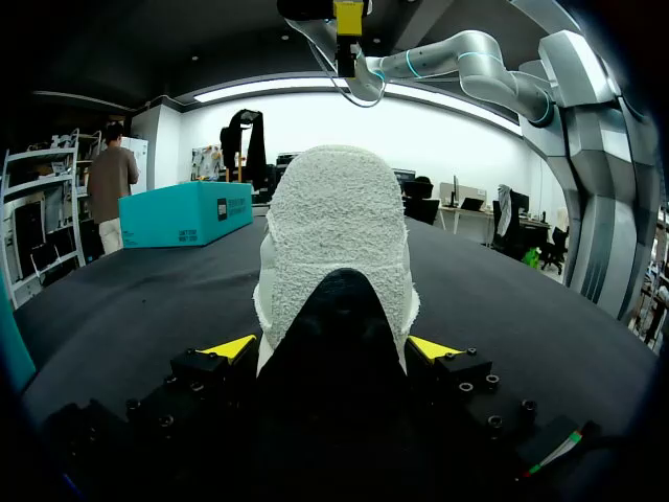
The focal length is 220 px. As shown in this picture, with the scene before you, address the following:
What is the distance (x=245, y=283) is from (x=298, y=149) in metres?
3.136

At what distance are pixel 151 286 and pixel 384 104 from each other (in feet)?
11.817

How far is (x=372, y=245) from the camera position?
9.1cm

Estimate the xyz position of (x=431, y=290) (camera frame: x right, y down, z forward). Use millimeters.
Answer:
(113, 39, 236)

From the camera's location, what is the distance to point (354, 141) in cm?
290.6

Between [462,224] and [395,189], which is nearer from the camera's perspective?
[395,189]

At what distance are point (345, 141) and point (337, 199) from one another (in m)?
3.264

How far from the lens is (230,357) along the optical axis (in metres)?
0.074

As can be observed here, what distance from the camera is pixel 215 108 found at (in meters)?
2.659

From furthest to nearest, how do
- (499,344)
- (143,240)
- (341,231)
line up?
(143,240) > (499,344) > (341,231)

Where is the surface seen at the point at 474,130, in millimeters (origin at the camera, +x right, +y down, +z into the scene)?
(2460, -2199, 2799)

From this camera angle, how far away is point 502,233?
2.054 metres

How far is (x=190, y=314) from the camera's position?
17.0 centimetres

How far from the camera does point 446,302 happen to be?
0.668 feet

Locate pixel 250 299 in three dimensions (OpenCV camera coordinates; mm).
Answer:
(-83, 44, 209)

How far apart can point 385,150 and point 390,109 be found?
0.708 metres

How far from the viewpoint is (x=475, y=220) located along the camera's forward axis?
319.8 cm

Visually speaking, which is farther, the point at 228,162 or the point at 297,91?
the point at 297,91

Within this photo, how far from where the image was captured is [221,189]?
1.590 feet

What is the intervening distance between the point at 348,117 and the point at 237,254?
320.7 cm

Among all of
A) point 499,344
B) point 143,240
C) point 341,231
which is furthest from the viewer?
point 143,240

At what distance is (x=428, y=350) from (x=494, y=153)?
4499 mm

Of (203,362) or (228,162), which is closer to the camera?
(203,362)
